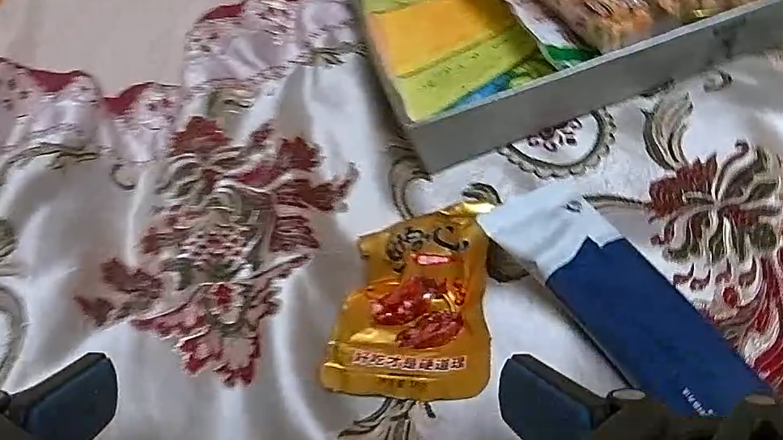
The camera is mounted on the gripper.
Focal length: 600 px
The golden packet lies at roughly twenty-three centimetres from the camera.
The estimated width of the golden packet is six centimetres.
